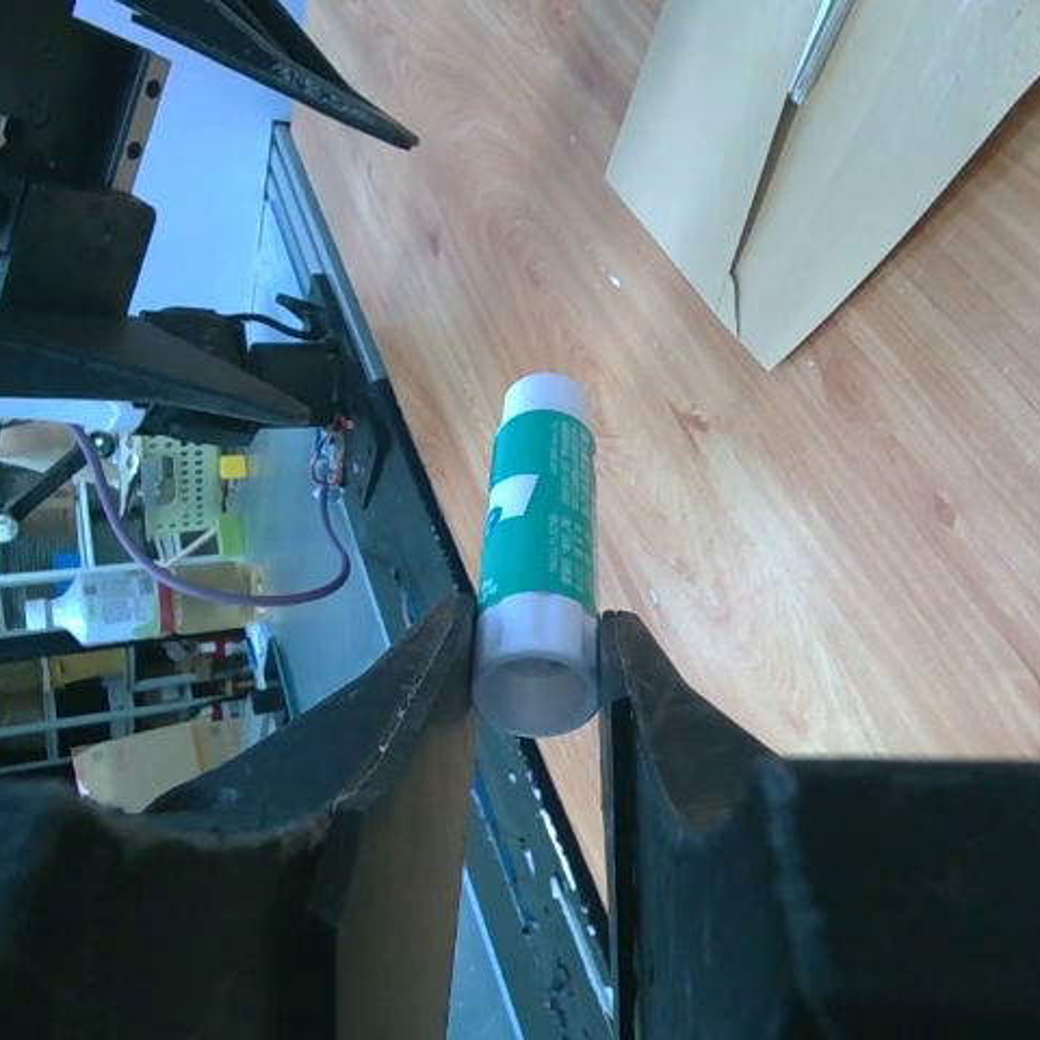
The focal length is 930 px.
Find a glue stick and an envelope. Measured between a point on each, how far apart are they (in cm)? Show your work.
Glue stick: at (536, 596), depth ≈ 13.5 cm
Envelope: at (778, 189), depth ≈ 28.2 cm
Gap in the image plane ≈ 13.0 cm
Depth gap = 28.2 - 13.5 = 14.7 cm
Distance = sqrt(gap in the image plane^2 + depth gap^2) = sqrt(13.0^2 + 14.7^2) = 19.6 cm
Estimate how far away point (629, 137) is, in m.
0.35
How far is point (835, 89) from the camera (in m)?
0.26
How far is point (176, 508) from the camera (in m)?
1.11
